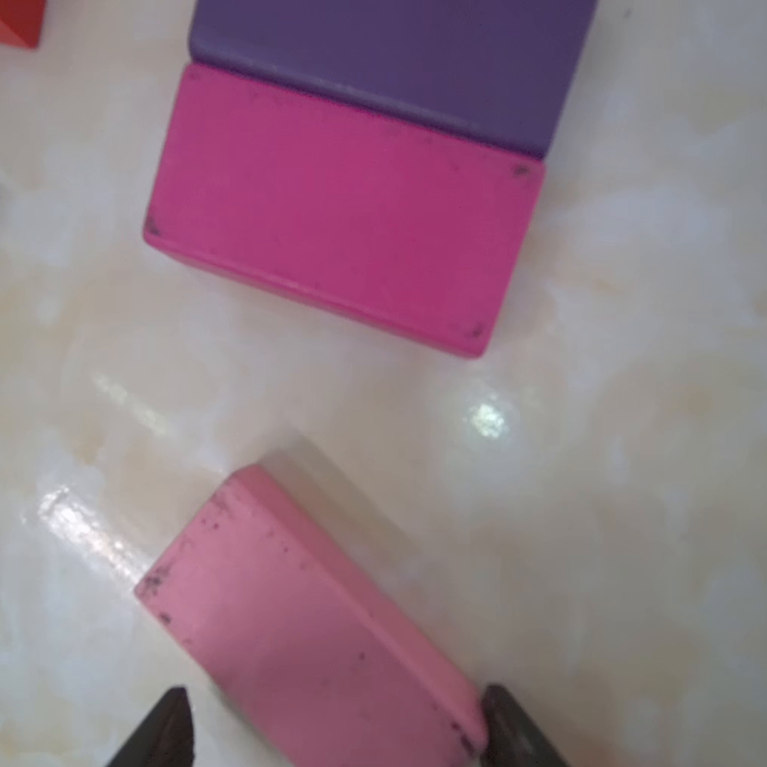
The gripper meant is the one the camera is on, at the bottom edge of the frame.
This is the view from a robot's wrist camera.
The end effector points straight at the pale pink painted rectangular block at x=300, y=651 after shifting 0.6cm to the left and 2.1cm up.
